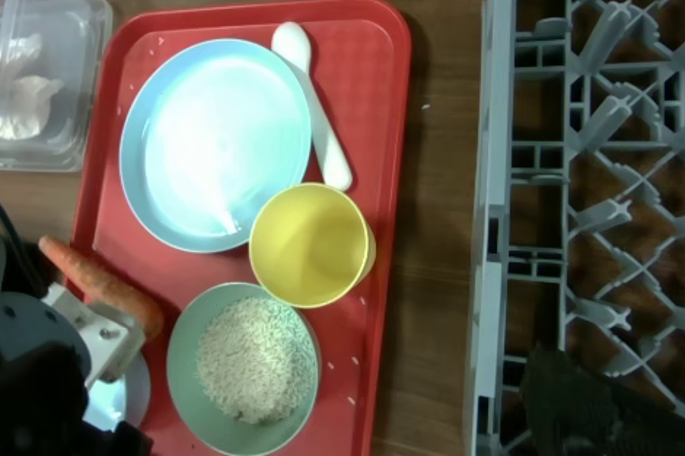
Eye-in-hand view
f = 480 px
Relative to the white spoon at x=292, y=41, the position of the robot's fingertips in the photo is lower.
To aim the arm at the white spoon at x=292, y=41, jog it 0.01 m left and 0.02 m up.
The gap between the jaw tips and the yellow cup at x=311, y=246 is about 0.27 m.
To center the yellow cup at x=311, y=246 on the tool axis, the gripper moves 0.01 m right and 0.12 m down.
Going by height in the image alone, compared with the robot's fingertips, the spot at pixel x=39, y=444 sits lower.
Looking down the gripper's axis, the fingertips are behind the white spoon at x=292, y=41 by 0.34 m.
